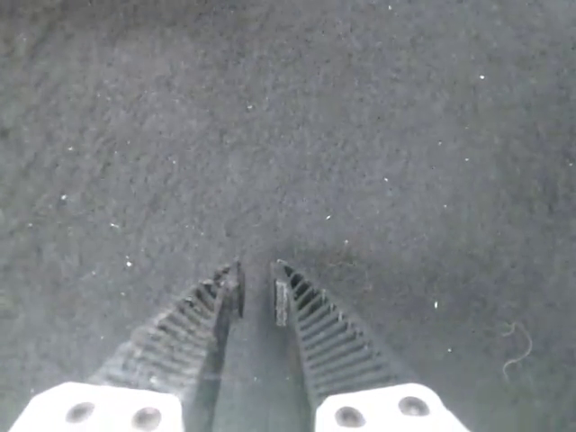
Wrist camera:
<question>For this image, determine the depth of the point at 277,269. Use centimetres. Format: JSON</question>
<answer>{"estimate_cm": 12.4}</answer>
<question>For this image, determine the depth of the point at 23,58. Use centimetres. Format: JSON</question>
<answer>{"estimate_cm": 14.3}</answer>
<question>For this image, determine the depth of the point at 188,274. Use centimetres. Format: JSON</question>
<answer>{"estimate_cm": 13.5}</answer>
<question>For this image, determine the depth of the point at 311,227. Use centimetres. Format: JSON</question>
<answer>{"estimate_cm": 13.6}</answer>
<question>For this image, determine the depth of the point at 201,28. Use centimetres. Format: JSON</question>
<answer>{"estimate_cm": 14.2}</answer>
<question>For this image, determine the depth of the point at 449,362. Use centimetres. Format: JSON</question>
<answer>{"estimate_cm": 13.1}</answer>
